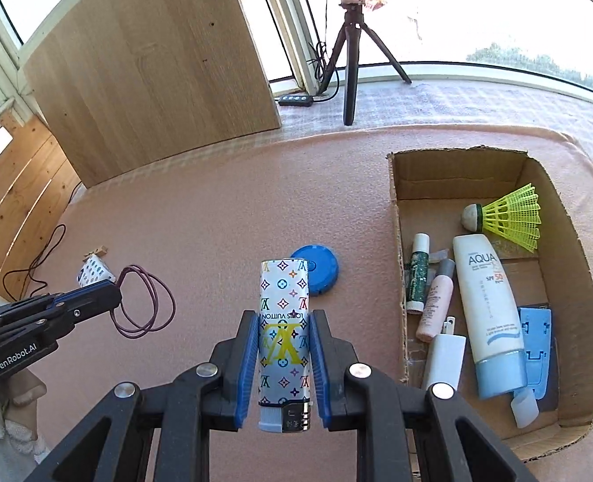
Subtracting the depth of pixel (x=248, y=335) from that of pixel (x=112, y=90) gives 277 millimetres.
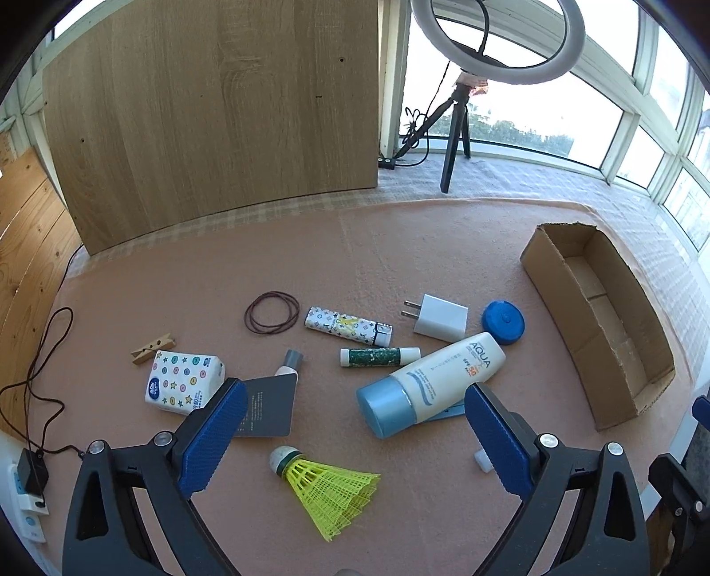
Subtracting the depth of pixel (x=147, y=158) from that of pixel (x=435, y=166) gives 197 millimetres.
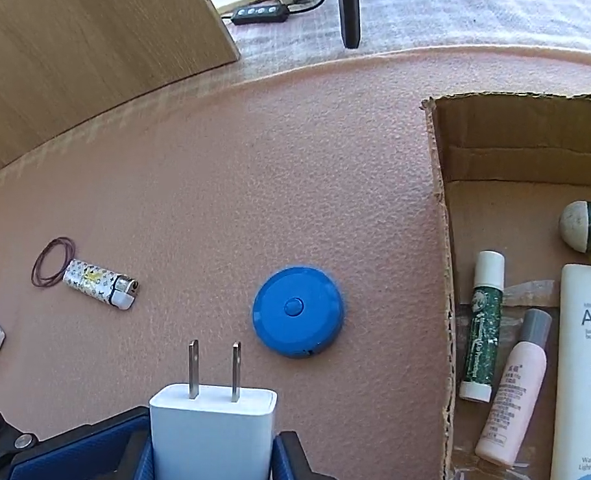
Subtracting the depth of pixel (x=542, y=412) from that of pixel (x=535, y=235) gives 45 millimetres.
